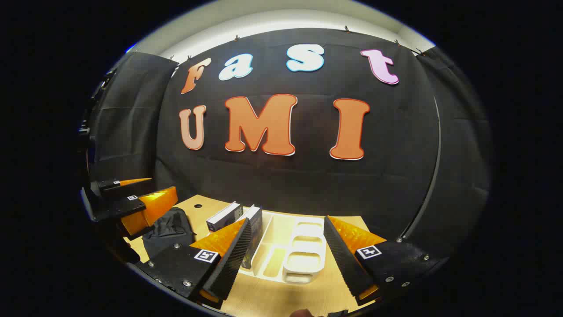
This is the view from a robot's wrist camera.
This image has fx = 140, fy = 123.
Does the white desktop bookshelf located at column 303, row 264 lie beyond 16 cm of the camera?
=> yes
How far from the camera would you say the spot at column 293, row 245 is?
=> 31.4 cm
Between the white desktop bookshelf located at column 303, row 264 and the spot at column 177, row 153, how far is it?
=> 108.8 cm
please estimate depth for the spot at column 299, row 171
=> 64.0 cm
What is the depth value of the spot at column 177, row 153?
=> 84.3 cm
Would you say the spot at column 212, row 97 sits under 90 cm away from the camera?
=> yes
